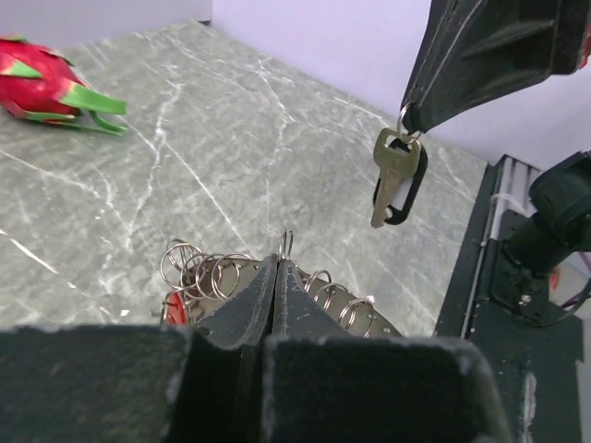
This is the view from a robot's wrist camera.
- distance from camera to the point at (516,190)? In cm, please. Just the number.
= 61.2
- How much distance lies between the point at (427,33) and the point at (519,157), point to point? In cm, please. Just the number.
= 64.6
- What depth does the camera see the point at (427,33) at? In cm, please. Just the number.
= 15.7
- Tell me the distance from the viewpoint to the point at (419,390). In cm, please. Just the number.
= 3.0
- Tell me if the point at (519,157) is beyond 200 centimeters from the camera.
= No
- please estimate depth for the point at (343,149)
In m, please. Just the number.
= 0.578
